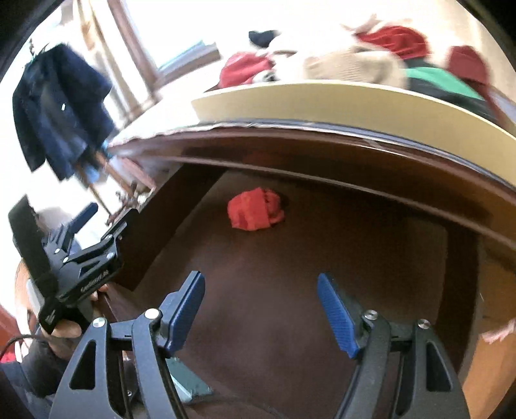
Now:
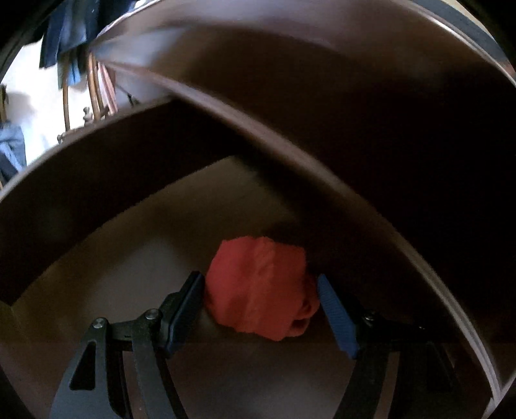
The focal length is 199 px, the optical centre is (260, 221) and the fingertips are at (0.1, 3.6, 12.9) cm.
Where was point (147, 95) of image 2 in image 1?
[169, 164]
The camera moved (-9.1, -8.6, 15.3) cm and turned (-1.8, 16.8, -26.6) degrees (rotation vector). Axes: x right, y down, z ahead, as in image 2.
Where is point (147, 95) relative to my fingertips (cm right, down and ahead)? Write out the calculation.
Same point in image 1: (169, 164)
Lens distortion: too large to triangulate
Depth by eye ~ 15.9 cm
Right of the camera ~ -12.4 cm
Down from the camera ~ -13.9 cm
Offset = (right, down, depth) - fingertips = (-12.4, -13.9, 15.9) - (0.1, 3.6, 12.9) = (-12.5, -17.5, 3.0) cm
Is that point where the fingertips would close? no
